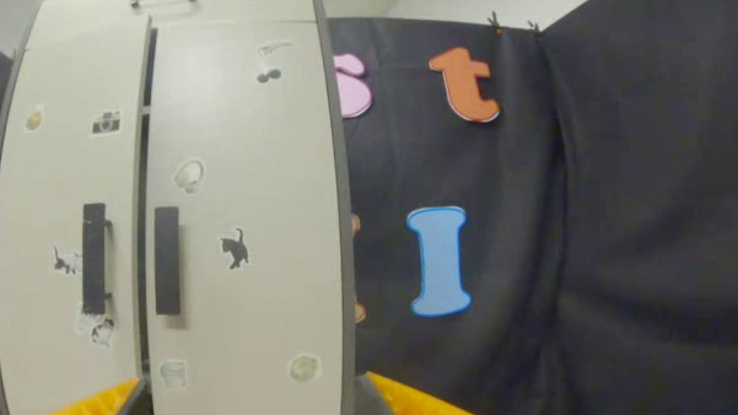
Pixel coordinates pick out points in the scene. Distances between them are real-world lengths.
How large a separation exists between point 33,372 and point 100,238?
252mm

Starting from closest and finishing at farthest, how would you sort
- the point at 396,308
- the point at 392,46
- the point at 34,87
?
the point at 34,87
the point at 396,308
the point at 392,46

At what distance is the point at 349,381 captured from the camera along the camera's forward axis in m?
0.455

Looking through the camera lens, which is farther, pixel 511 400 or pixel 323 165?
pixel 511 400

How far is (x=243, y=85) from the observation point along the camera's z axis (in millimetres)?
491

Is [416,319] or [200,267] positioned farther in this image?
[416,319]

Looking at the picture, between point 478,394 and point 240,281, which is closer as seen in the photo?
point 240,281

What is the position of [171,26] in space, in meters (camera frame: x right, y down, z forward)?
(-0.278, -0.323, 0.483)

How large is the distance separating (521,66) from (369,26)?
0.525 m

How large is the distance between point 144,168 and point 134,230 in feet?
0.314

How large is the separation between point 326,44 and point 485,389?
3.564ft

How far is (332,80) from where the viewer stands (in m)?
0.530

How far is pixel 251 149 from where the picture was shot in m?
0.476

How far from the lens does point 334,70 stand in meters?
0.535

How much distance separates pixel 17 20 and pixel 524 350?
3054 millimetres

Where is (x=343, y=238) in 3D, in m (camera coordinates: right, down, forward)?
(-0.032, 0.044, 0.489)

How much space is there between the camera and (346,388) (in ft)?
1.483

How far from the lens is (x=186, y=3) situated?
0.523 m

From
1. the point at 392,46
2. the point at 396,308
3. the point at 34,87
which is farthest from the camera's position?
the point at 392,46

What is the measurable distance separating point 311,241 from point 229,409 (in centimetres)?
26.5

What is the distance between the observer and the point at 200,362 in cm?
40.6

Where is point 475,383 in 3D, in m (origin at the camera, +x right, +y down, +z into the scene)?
(0.350, 0.562, 1.022)

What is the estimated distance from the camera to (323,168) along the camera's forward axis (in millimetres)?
499
